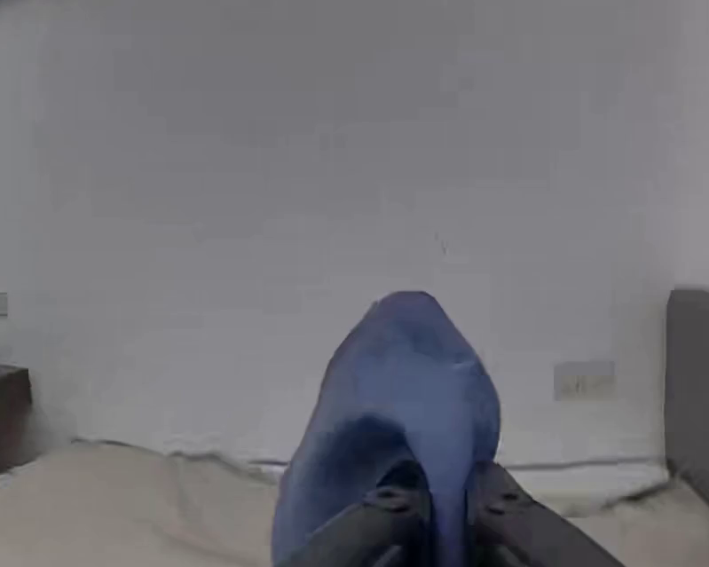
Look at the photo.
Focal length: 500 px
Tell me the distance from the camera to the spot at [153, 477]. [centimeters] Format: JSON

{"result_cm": 142}

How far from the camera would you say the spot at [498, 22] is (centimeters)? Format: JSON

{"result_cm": 132}

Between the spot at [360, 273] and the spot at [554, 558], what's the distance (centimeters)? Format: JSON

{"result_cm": 138}

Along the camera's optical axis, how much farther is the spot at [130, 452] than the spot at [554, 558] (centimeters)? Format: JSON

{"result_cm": 154}

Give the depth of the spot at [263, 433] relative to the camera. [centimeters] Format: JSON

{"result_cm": 155}

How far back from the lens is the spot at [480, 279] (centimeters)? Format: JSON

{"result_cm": 137}

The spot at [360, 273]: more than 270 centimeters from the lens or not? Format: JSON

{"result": false}

